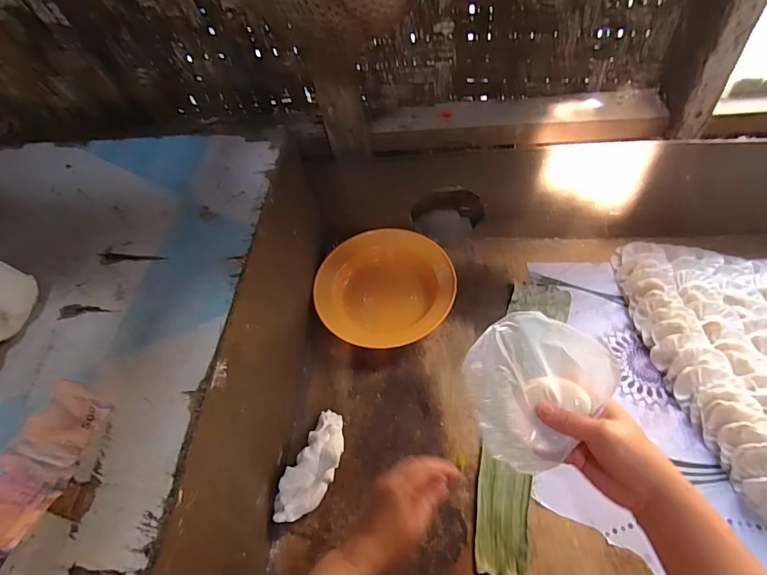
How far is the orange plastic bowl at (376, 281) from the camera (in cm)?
67.5
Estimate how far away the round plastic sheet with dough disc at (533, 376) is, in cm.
36.0
